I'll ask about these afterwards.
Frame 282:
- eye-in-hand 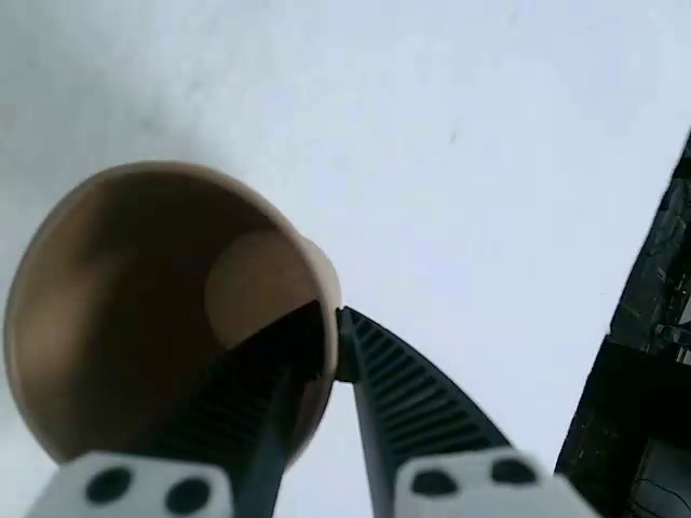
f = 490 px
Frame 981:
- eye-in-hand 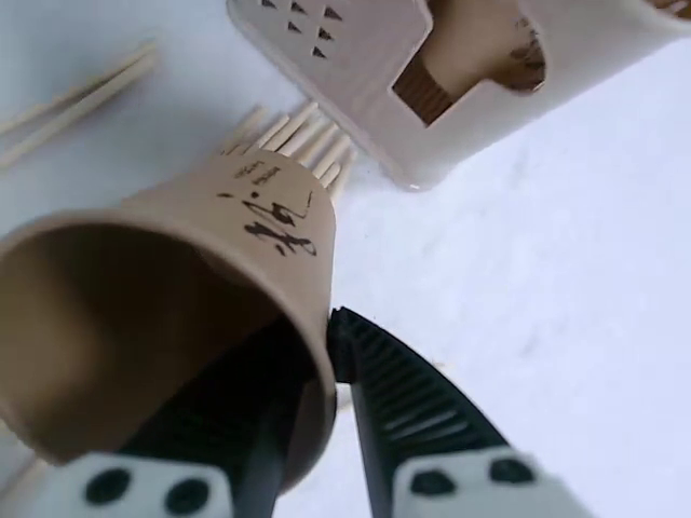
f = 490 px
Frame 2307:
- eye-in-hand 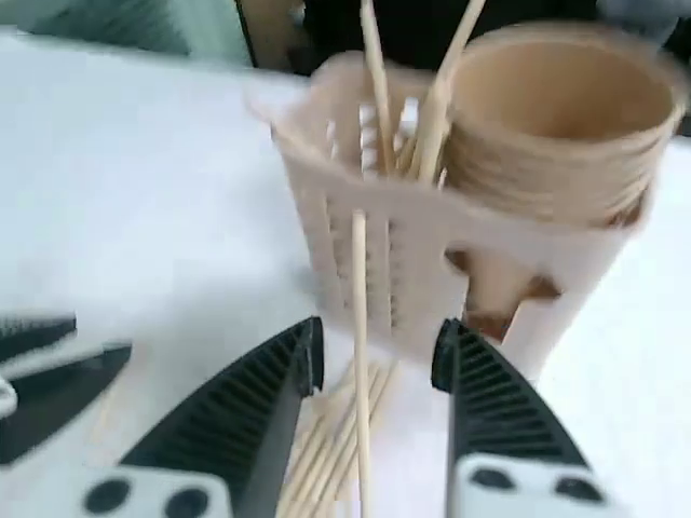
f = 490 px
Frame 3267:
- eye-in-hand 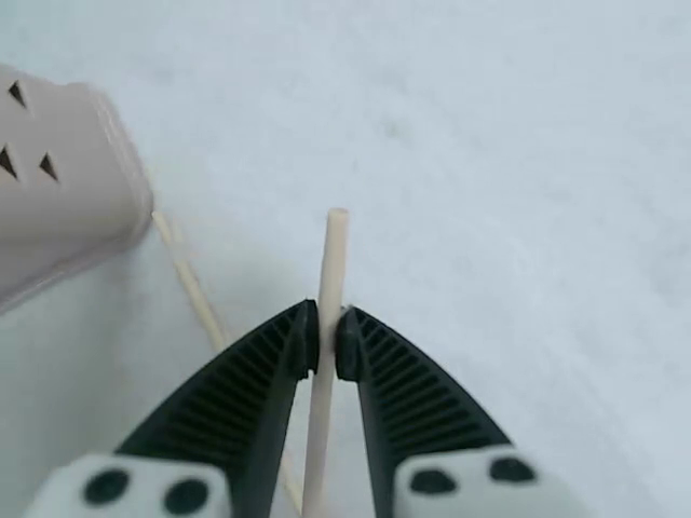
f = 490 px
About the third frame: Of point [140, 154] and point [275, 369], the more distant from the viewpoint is point [140, 154].
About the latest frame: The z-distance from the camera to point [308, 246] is 19.2cm.
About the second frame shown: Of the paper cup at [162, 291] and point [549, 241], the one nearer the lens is the paper cup at [162, 291].
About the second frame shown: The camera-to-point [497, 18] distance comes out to 14.1cm.
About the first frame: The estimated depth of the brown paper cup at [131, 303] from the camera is 15.7cm.
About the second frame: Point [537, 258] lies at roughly 26.8cm from the camera.
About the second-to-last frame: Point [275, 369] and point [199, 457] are 3.1cm apart.
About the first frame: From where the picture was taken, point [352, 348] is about 11.6cm away.
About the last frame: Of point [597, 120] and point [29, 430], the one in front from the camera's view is point [597, 120].
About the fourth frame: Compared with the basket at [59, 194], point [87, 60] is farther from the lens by 4.7cm.
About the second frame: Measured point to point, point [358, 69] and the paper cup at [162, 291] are 11.7cm apart.
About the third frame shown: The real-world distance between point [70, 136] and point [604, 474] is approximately 46.2cm.
